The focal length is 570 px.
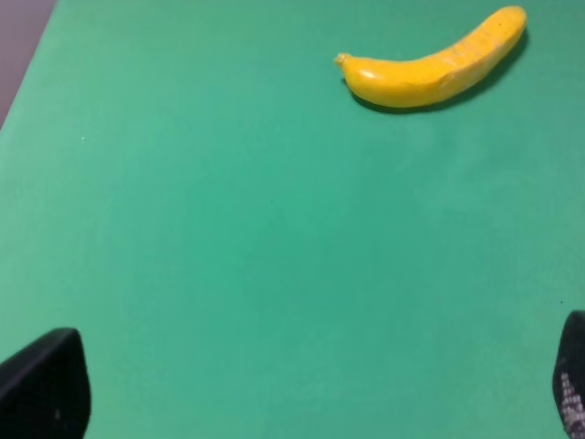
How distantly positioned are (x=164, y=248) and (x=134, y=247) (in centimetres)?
2.1

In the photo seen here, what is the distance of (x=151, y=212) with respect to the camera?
0.418 m

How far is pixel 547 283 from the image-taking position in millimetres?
388

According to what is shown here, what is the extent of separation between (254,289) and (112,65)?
25.0 centimetres

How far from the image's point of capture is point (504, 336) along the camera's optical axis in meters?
0.369

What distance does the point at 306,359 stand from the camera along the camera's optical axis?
0.360 metres

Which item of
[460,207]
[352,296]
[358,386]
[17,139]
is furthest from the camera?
[17,139]

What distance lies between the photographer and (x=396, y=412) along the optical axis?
1.128 ft

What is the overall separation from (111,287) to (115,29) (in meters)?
0.261

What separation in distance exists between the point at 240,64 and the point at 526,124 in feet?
0.802

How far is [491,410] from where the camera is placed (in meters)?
0.345

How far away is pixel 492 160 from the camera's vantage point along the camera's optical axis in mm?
443

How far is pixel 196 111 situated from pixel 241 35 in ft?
0.321

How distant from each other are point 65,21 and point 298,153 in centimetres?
26.3

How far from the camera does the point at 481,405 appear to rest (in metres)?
0.346

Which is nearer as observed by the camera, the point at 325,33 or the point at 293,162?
the point at 293,162

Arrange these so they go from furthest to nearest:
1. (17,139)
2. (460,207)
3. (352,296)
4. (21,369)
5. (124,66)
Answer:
(124,66) > (17,139) > (460,207) > (352,296) > (21,369)

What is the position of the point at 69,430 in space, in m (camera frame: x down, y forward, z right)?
(0.038, 0.104, -0.040)

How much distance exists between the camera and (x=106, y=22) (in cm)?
52.7

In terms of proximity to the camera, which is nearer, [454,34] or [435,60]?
[435,60]

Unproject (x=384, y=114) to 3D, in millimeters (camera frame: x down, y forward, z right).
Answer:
(-86, 468, 75)

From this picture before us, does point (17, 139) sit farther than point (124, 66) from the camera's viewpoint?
No

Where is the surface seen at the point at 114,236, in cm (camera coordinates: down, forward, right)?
(1.2, 40.7, -12.7)
